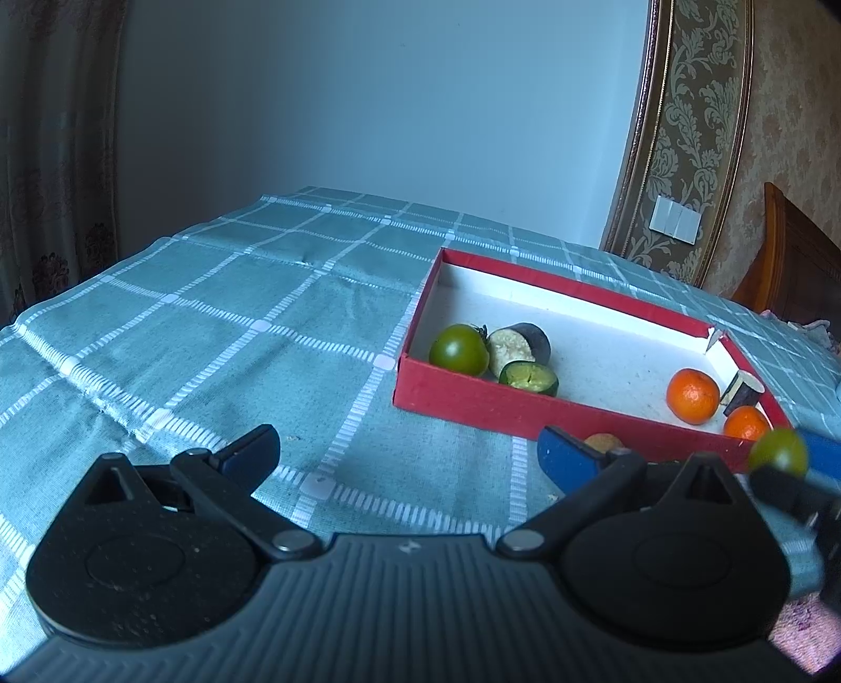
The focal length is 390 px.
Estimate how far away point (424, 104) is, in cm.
72.5
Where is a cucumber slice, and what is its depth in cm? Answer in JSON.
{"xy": [530, 375], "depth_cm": 20.1}
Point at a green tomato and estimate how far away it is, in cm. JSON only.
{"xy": [460, 349], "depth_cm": 21.5}
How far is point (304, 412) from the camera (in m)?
0.194
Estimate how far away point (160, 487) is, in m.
0.082
